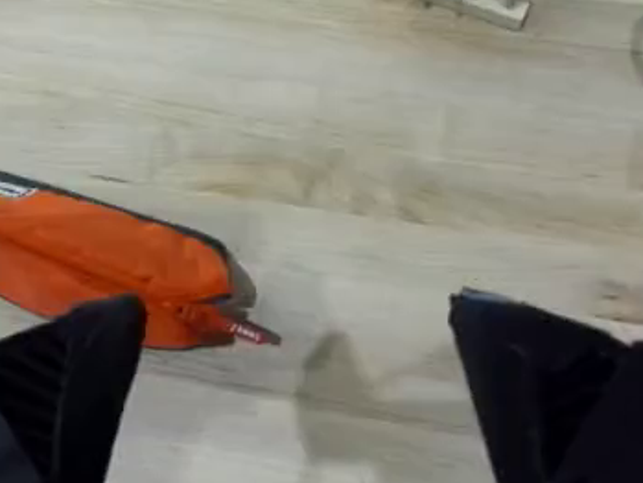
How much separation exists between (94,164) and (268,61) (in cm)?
15.1

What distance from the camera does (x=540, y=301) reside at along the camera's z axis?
1.496 feet

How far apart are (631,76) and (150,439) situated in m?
0.42

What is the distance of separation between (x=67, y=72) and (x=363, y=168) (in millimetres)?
244

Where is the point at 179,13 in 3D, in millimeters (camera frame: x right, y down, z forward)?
(-110, -176, 523)

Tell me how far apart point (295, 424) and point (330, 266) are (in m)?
0.11

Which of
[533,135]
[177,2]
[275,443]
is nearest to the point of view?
[275,443]

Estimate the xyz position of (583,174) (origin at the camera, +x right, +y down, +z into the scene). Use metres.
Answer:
(0.179, -0.046, 0.472)

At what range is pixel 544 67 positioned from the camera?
0.49 meters

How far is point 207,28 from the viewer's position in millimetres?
518

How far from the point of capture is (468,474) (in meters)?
0.44

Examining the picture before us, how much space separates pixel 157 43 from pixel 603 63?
0.33 metres

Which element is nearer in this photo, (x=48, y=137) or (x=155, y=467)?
(x=155, y=467)

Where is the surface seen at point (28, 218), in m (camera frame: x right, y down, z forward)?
(-0.183, -0.014, 0.413)

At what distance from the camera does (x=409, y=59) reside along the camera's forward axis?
499mm

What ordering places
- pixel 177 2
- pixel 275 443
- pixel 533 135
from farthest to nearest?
pixel 177 2 → pixel 533 135 → pixel 275 443

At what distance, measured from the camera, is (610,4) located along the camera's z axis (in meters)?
0.50

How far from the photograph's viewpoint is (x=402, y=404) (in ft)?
1.47

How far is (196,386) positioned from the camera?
46.2 centimetres

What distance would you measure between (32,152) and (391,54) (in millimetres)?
281

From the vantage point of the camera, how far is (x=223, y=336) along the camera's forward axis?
0.44 metres

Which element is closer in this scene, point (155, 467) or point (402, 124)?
point (155, 467)
